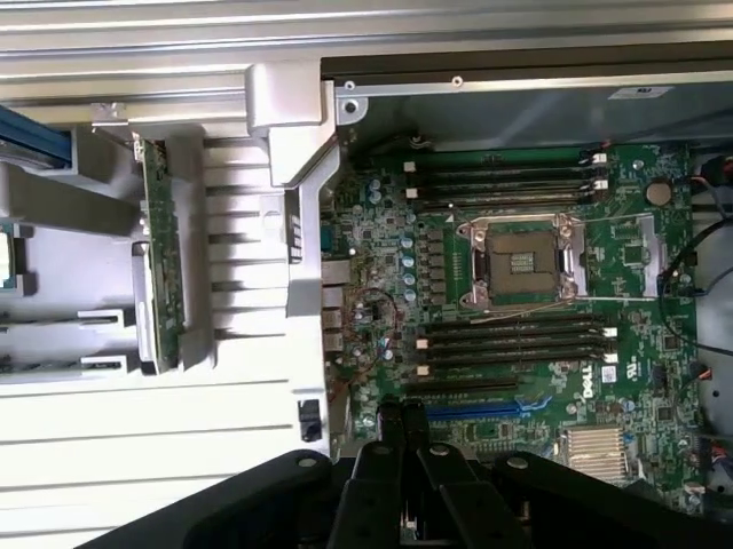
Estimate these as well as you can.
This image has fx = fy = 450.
What is the distance between the camera and the board at pixel x=391, y=263?
A: 171 mm
B: 1578 mm
C: 359 mm
D: 753 mm
Answer:
C
What's the distance between the open CPU socket at pixel x=522, y=259 and the board at pixel x=391, y=263?
A: 105 mm
B: 215 mm
C: 441 mm
D: 51 mm
Answer:
A
What's the distance between point x=700, y=172 and point x=91, y=85?
A: 283 mm
B: 496 mm
Answer:
B
distance from camera to the open CPU socket at pixel x=522, y=259?
A: 250 mm
B: 175 mm
C: 513 mm
D: 358 mm
Answer:
D
Quick sanity check: point x=448, y=315 more than 300 mm out from the camera?
A: Yes
B: No
Answer:
A
